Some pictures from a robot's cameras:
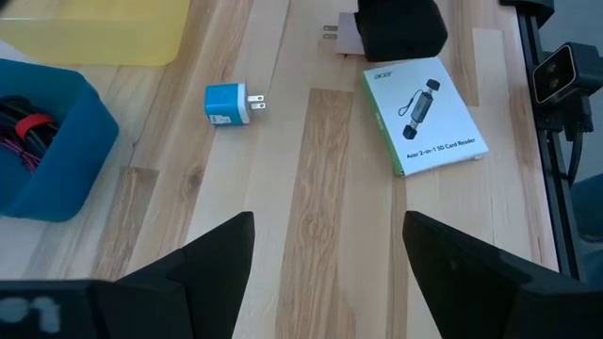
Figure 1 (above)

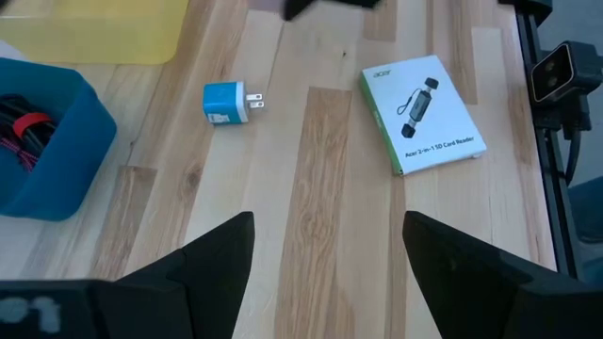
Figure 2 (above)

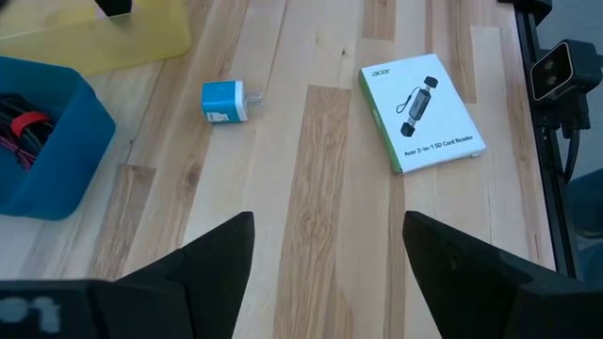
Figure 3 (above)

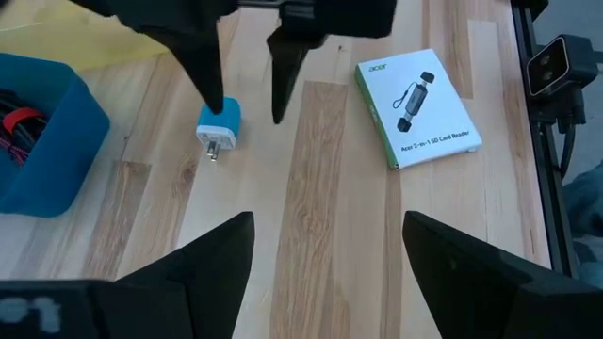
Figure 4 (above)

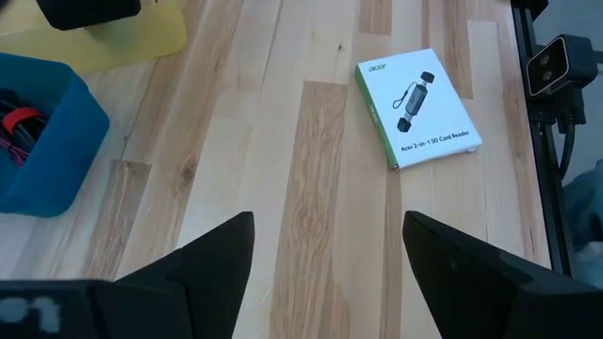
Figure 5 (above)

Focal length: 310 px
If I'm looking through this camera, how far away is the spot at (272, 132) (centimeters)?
30.5
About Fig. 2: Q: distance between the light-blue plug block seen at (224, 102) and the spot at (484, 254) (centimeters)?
25.7
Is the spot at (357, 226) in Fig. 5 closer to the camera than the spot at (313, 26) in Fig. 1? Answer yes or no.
Yes.
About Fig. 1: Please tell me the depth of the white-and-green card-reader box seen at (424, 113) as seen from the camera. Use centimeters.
30.0
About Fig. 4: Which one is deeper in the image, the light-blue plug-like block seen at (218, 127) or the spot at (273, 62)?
light-blue plug-like block seen at (218, 127)
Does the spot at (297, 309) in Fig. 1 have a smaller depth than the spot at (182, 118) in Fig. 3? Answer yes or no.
Yes.
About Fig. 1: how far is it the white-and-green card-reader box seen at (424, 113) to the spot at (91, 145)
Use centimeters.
31.3
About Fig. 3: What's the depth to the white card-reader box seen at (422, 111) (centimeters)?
29.9
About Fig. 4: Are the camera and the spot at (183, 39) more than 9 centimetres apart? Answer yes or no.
Yes.
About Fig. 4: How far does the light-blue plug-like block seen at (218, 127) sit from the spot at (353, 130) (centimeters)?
13.0
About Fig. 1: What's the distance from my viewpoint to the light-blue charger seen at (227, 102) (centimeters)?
28.5
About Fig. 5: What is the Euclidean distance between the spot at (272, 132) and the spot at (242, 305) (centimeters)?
16.0
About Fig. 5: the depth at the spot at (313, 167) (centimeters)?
29.2
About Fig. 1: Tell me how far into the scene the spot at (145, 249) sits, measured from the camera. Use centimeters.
26.7
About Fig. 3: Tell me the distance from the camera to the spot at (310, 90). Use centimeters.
32.8
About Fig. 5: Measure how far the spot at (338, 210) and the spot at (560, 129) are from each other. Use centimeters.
23.0
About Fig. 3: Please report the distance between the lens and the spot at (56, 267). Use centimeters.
26.0
